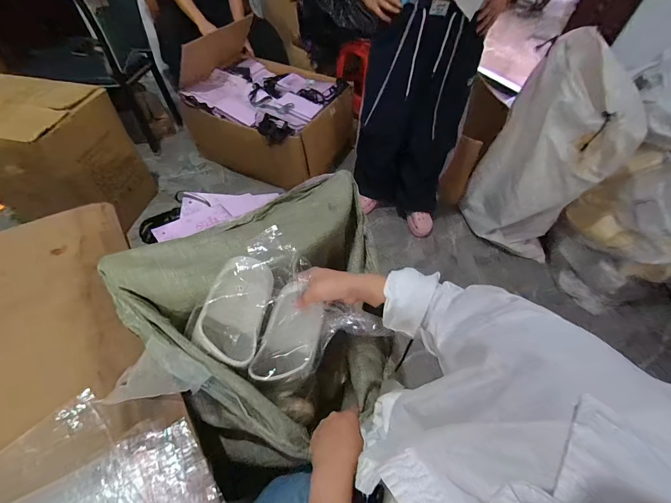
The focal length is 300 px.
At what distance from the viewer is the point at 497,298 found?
1.029ft

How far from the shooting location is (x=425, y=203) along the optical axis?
136.8 cm

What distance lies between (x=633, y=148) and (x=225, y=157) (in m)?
1.590

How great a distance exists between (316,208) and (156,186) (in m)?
1.240

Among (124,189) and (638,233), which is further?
(124,189)

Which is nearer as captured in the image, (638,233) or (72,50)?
(638,233)

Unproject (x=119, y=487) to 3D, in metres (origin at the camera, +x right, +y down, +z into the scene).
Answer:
(-0.276, 0.301, 0.381)

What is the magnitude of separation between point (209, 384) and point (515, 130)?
125.9cm

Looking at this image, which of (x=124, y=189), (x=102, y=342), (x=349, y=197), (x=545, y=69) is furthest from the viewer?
(x=124, y=189)

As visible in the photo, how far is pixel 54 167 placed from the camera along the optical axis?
1065 mm

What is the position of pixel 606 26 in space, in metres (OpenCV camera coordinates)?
(1.125, -0.936, 1.243)

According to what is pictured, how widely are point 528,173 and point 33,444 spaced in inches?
55.58

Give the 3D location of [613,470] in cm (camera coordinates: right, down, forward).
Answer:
(12.2, 9.6, 13.1)

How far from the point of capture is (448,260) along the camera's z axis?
134.0cm

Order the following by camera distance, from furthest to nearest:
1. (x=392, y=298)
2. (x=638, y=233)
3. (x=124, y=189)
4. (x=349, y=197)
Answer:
(x=124, y=189) → (x=638, y=233) → (x=349, y=197) → (x=392, y=298)

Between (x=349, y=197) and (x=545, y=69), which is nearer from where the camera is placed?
(x=349, y=197)

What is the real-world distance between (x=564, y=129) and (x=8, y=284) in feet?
4.695

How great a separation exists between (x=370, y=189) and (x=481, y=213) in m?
0.511

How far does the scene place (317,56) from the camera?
1.714m

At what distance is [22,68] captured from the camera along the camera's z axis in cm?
152.2

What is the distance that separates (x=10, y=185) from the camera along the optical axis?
1.038 m

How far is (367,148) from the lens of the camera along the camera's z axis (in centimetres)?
125.2

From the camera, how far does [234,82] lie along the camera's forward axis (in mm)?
1457
